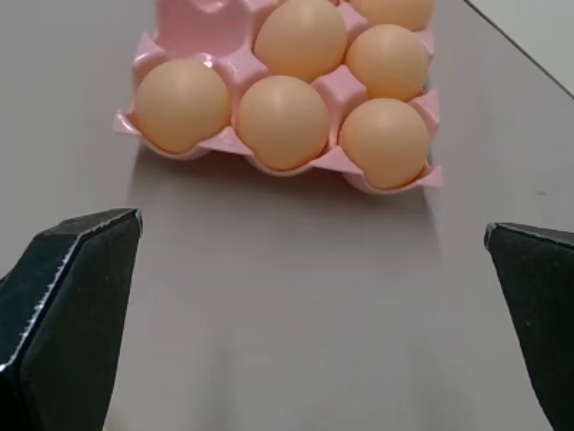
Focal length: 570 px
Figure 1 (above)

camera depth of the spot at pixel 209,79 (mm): 223
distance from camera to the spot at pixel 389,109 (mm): 234
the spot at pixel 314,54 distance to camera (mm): 249
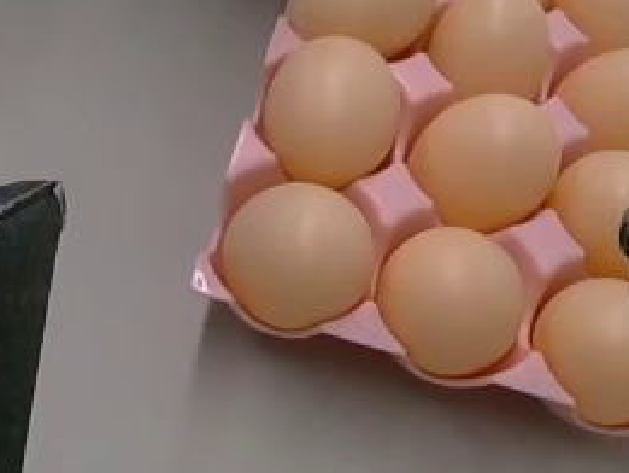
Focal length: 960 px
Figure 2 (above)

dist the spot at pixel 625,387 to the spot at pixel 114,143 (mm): 166
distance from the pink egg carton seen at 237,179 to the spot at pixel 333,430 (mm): 72
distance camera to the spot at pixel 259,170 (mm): 265
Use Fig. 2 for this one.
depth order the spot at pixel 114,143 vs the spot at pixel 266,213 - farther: spot at pixel 114,143
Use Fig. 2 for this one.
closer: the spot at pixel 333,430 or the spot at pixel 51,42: spot at pixel 333,430
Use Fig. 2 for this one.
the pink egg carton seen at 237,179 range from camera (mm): 262
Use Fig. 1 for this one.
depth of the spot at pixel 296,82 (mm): 233
